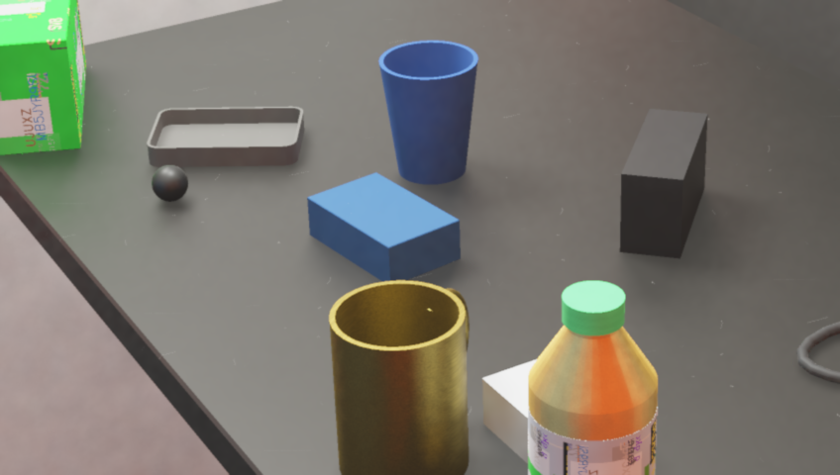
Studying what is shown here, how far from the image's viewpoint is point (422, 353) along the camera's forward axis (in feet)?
3.191

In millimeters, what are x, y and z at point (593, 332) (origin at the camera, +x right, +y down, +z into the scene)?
(82, 45, 889)

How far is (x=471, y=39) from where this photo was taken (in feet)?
5.196

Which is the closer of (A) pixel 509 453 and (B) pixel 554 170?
(A) pixel 509 453

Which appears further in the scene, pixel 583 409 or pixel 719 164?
pixel 719 164

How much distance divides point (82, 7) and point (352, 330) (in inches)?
33.87

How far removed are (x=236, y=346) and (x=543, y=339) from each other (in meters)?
0.189

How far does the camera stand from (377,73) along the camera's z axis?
1526 mm

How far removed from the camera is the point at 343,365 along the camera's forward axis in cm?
99.0

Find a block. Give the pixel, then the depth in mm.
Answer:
[663,183], 1216 mm

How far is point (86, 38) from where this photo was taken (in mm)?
1810

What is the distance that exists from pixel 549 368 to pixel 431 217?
0.347 metres

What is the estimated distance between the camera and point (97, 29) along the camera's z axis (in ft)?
5.944

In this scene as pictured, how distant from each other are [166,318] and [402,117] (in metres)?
0.239

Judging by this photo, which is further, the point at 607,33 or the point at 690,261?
the point at 607,33

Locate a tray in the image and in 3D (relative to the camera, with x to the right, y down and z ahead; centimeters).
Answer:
(226,137), at (-14.7, -7.6, 142.2)

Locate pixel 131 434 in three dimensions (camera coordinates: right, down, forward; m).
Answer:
(-0.311, 0.213, 2.025)

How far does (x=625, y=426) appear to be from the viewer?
898 mm

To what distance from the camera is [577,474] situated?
0.909 m
